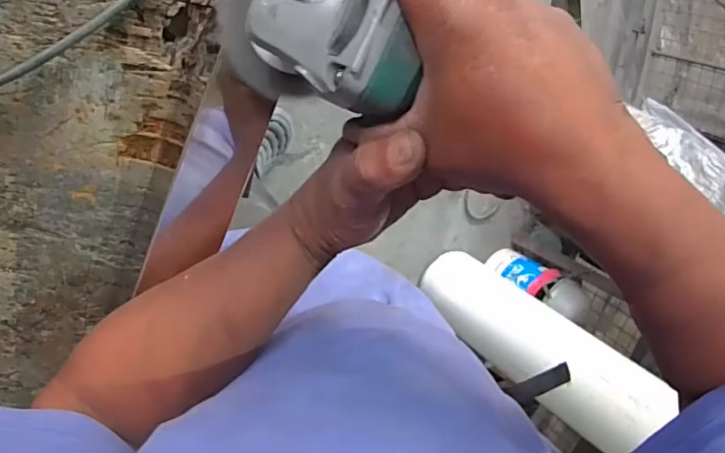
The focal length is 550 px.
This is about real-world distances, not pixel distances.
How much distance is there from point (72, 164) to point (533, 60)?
296mm

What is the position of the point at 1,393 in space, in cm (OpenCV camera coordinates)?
(-29.1, 15.7, 37.5)

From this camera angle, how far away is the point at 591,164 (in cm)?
20.6

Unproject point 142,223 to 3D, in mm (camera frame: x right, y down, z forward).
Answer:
(-158, 1, 376)

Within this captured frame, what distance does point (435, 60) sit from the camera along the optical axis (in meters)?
0.22

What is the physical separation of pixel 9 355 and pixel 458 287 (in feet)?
4.49

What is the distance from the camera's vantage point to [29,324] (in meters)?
0.36

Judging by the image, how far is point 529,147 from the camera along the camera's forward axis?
0.683 feet

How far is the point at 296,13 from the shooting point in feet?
0.79

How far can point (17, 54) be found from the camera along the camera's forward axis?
281 millimetres

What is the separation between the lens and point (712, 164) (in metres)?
1.32

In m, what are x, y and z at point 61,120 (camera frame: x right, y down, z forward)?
(-0.196, -0.065, 0.315)

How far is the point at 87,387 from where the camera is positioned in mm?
292

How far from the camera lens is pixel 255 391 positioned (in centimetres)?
29.5
